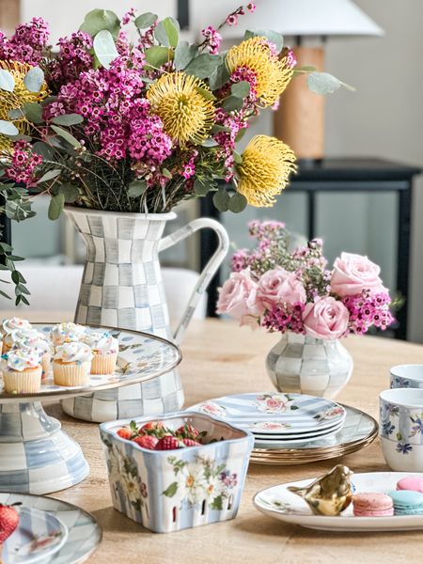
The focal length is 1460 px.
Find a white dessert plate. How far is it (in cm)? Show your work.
Pixel: (275, 413)
Endpoints: (189, 409), (345, 415)
Apparent size = √((345 - 189)² + (415 - 409)²) = 156 px
Actual size ≈ 19.4 cm
Depth = focal length × actual size / apparent size = 1460 × 19.4 / 156 = 181.6 cm
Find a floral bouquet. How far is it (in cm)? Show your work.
Pixel: (304, 289)
Endpoints: (232, 274), (390, 305)
Apparent size = √((390 - 232)² + (305 - 274)²) = 161 px
Actual size ≈ 21.1 cm
Depth = focal length × actual size / apparent size = 1460 × 21.1 / 161 = 191.3 cm
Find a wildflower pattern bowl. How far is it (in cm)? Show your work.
Pixel: (179, 474)
Endpoints: (109, 479), (246, 468)
Apparent size = √((246 - 109)² + (479 - 468)²) = 137 px
Actual size ≈ 14.5 cm
Depth = focal length × actual size / apparent size = 1460 × 14.5 / 137 = 154.5 cm
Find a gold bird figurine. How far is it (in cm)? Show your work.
Pixel: (328, 492)
Endpoints: (306, 501), (350, 481)
Apparent size = √((350 - 306)² + (501 - 481)²) = 48 px
Actual size ≈ 5.0 cm
Depth = focal length × actual size / apparent size = 1460 × 5.0 / 48 = 152.1 cm
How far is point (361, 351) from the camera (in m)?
2.376
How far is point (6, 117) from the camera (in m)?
1.776
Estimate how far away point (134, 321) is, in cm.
188.6
